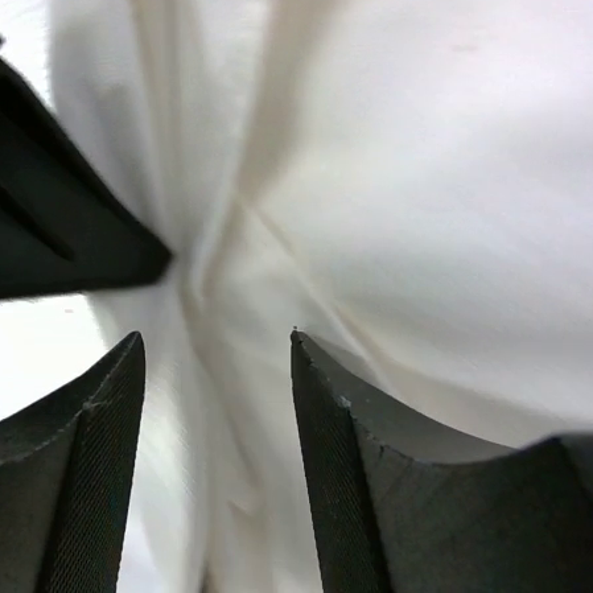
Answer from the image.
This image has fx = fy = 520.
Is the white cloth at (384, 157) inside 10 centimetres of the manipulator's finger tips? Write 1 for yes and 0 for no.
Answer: 1
